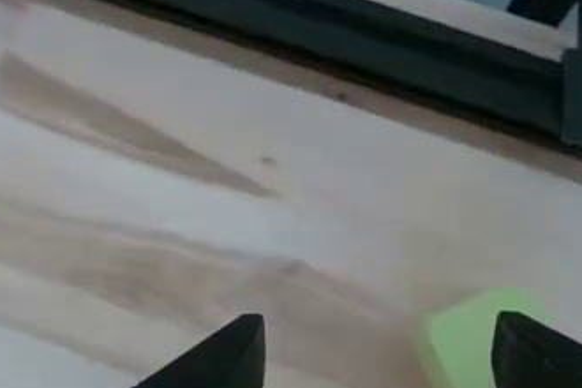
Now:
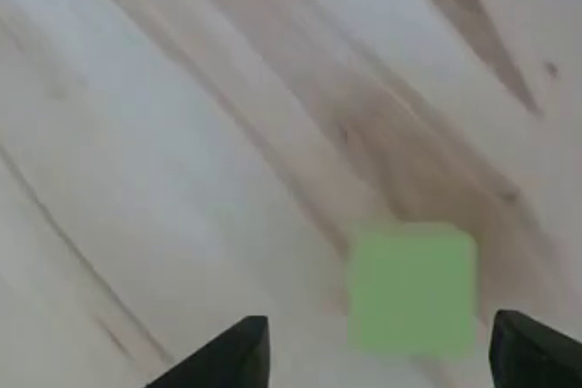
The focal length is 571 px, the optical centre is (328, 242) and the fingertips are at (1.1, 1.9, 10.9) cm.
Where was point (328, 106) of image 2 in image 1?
[112, 283]
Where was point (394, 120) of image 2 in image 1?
[170, 264]
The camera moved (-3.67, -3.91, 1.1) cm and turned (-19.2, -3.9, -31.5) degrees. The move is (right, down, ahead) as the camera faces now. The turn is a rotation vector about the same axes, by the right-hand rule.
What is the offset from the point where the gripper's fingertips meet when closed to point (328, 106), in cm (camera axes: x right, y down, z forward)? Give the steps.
Same point in image 1: (112, 283)
Lens distortion: small
Corrected for the turn = (112, 283) rotated by (19.2, 3.9, 31.5) degrees = (205, -17)
Shift in x = 205 - 328 = -123 px
Pixels from centre = 205 - 328 = -123 px
Depth = (focal length * move right - pixels from centre * move ahead) / shift = (571 * (-3.67) - (-123) * 1.1) / (-123) = (-2095.57 - (-135.3)) / (-123) = -1960.27 / (-123) = 15.9 cm
Right of the camera = (x - centre x) * depth / focal length = (328 - 328) * 15.9 / 571 = 0.0 cm
Down from the camera = (y - centre y) * depth / focal length = (106 - 242) * 15.9 / 571 = -3.8 cm
From the fingertips = (right, down, depth) - fingertips = (0.0, -3.8, 15.9) - (1.1, 1.9, 10.9) = (-1.1, -5.7, 5.0) cm
Between the fingers? no
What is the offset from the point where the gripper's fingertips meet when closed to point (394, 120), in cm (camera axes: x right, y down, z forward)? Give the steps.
Same point in image 1: (170, 264)
Lens distortion: small
Corrected for the turn = (170, 264) rotated by (19.2, 3.9, 31.5) degrees = (266, -3)
Shift in x = 266 - 394 = -128 px
Pixels from centre = 266 - 328 = -62 px
Depth = (focal length * move right - pixels from centre * move ahead) / shift = (571 * (-3.67) - (-62) * 1.1) / (-128) = (-2095.57 - (-68.2)) / (-128) = -2027.37 / (-128) = 15.8 cm
Right of the camera = (x - centre x) * depth / focal length = (394 - 328) * 15.8 / 571 = 1.8 cm
Down from the camera = (y - centre y) * depth / focal length = (120 - 242) * 15.8 / 571 = -3.4 cm
From the fingertips = (right, down, depth) - fingertips = (1.8, -3.4, 15.8) - (1.1, 1.9, 10.9) = (0.7, -5.3, 4.9) cm
Between the fingers? no
